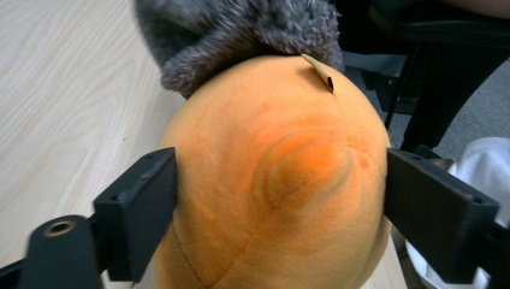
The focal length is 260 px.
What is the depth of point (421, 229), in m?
0.08
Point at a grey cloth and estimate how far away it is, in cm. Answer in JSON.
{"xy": [205, 34], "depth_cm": 11.9}
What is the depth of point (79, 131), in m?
0.21
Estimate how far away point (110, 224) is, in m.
0.06
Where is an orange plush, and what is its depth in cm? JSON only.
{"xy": [280, 225], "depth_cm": 7.5}
